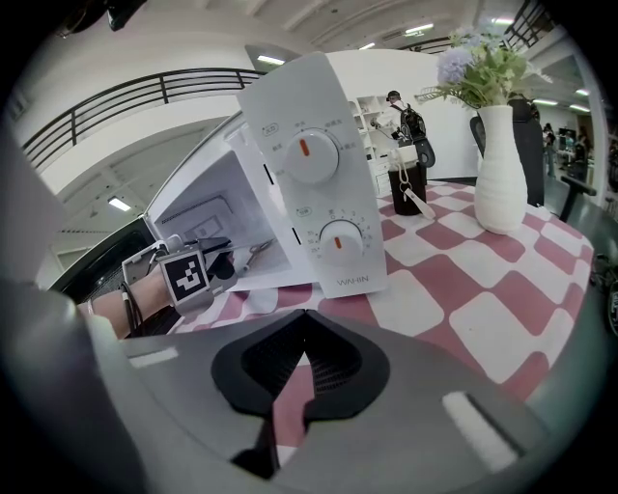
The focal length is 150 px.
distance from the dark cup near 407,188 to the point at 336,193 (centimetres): 25.3
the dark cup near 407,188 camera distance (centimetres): 26.5
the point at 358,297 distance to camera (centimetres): 18.2
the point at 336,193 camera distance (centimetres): 11.4
